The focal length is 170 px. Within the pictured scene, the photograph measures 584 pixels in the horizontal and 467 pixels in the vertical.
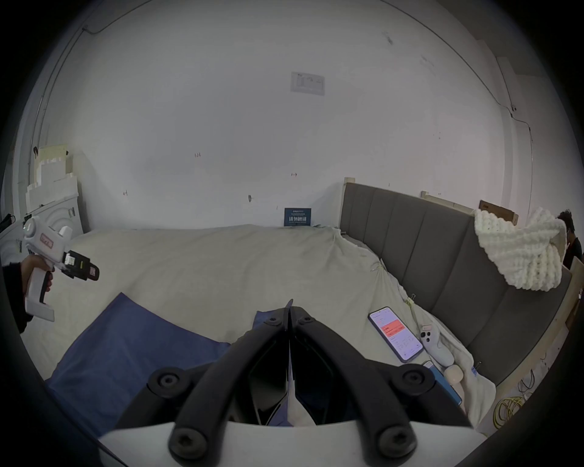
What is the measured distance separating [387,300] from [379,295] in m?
0.031

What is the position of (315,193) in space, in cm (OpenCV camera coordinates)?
(15.4, -26.8, 110.6)

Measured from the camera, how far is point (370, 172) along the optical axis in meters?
1.110

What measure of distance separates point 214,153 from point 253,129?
0.906ft

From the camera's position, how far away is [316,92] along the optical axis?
2.837 feet

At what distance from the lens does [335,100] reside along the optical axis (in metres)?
0.897

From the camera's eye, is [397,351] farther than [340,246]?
No

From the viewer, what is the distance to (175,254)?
63.8cm

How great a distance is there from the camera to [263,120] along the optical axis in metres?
0.894

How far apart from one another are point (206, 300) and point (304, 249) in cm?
45.3

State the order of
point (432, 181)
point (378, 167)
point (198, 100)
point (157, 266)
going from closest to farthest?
1. point (157, 266)
2. point (198, 100)
3. point (378, 167)
4. point (432, 181)

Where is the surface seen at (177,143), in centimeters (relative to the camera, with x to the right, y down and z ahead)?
(-72.7, -57.1, 84.0)

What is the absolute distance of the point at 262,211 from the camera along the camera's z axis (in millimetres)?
1091

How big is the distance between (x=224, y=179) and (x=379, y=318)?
1041 millimetres

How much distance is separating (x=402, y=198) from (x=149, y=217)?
1475 mm

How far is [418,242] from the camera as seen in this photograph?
17.59 inches

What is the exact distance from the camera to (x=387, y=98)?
0.914 m

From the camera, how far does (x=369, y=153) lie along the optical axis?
1.062m

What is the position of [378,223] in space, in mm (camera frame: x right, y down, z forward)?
(362, -45, 668)

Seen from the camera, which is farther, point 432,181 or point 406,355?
point 432,181

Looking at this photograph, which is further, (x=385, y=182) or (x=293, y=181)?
(x=385, y=182)

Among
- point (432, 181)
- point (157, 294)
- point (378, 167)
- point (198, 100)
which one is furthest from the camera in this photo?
point (432, 181)

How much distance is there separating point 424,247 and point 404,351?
0.987 ft
